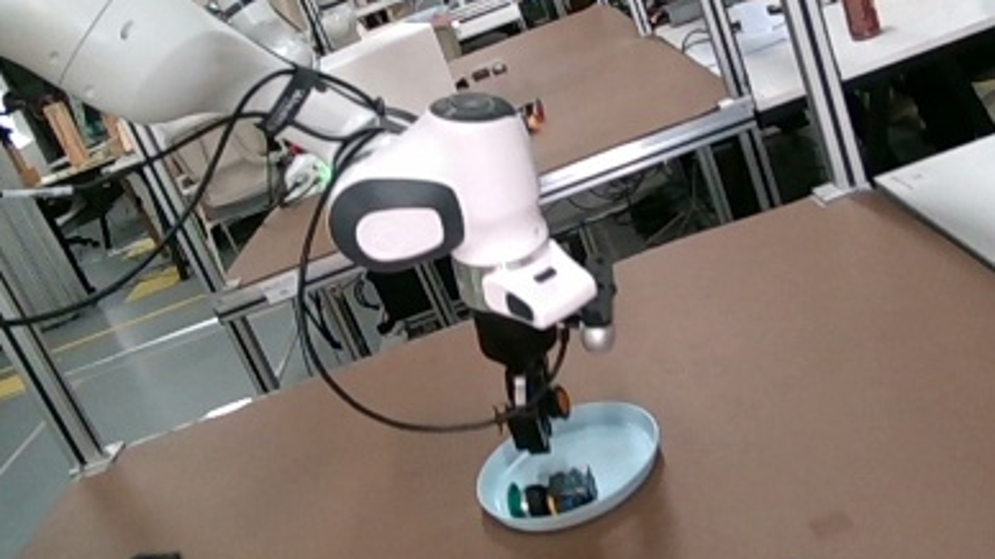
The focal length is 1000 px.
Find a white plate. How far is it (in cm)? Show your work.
Location: (606, 437)
Endpoints: (485, 512), (657, 426)
Apparent size = √((657 − 485)² + (512 − 426)²) = 192 px
Real size ≈ 18.3 cm
Depth = focal length × real size ÷ apparent size = 1000 × 18.3 ÷ 192 = 95.3 cm
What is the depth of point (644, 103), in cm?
234.5
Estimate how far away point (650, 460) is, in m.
0.911
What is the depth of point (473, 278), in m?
0.820
